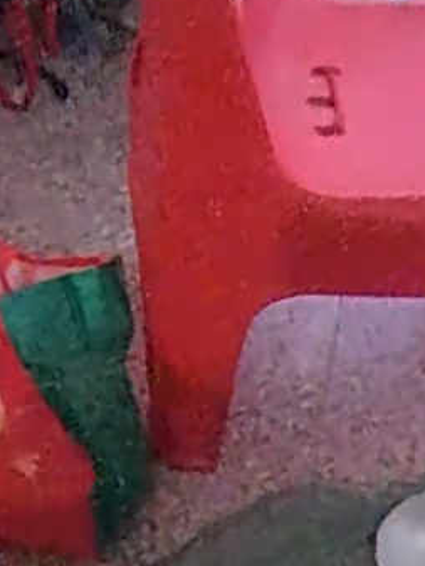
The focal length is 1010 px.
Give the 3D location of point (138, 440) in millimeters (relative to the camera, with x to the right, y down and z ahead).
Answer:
(-67, 146, 943)

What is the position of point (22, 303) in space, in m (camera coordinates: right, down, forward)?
(-0.161, 0.017, 0.885)

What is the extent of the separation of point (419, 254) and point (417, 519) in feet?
0.786

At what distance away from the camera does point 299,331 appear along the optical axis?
42.65 inches

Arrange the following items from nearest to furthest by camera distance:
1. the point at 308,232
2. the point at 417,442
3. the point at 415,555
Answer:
the point at 308,232
the point at 415,555
the point at 417,442

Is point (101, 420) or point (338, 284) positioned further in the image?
point (101, 420)

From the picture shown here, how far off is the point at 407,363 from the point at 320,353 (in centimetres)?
9.4

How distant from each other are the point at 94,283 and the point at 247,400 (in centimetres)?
22.7

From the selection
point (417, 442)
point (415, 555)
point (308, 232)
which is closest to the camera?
point (308, 232)

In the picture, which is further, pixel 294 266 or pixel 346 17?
pixel 346 17

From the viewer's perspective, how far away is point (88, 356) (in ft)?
2.978

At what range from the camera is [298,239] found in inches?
31.13

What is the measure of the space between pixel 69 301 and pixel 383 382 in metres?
0.355

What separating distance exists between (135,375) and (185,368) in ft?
0.155

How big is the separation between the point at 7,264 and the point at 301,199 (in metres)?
0.352

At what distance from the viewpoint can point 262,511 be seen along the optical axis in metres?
0.936

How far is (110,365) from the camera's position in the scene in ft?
3.031

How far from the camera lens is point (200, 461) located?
0.947 m

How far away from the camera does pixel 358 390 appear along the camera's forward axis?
1.041 meters

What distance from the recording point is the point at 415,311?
1.067m

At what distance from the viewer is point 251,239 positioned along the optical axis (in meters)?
0.803

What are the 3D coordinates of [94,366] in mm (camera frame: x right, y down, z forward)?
(-104, 75, 916)

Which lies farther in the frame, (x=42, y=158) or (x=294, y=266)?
(x=42, y=158)
